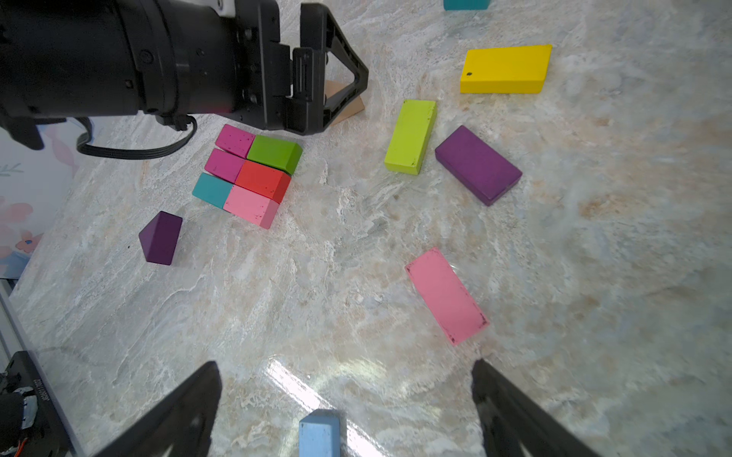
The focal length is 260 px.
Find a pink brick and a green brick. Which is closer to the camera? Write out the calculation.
Pink brick: at (461, 319), depth ≈ 17.4 cm
Green brick: at (408, 146), depth ≈ 22.1 cm
Comparison: 17.4 < 22.1
Closer to the camera: pink brick
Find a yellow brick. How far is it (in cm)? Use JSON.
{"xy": [501, 70], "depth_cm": 20.7}
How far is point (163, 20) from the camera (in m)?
0.131
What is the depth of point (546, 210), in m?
0.185
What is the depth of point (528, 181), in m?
0.194
